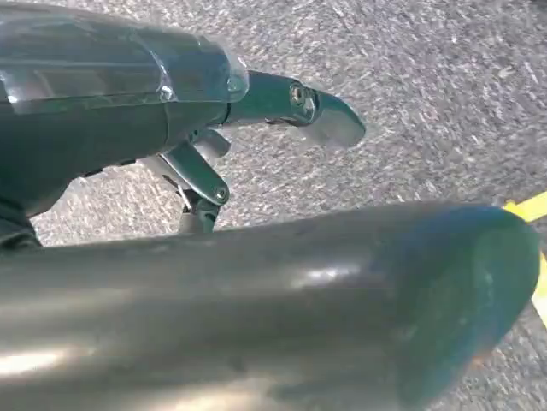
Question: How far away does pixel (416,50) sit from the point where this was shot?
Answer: Approx. 501 millimeters.

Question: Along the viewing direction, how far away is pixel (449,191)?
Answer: Approx. 511 millimeters.

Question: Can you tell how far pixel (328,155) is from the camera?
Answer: Approx. 574 millimeters.

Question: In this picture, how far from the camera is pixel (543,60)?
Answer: Approx. 444 millimeters.

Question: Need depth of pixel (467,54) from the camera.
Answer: Approx. 476 millimeters.

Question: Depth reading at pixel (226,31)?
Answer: Approx. 611 millimeters.

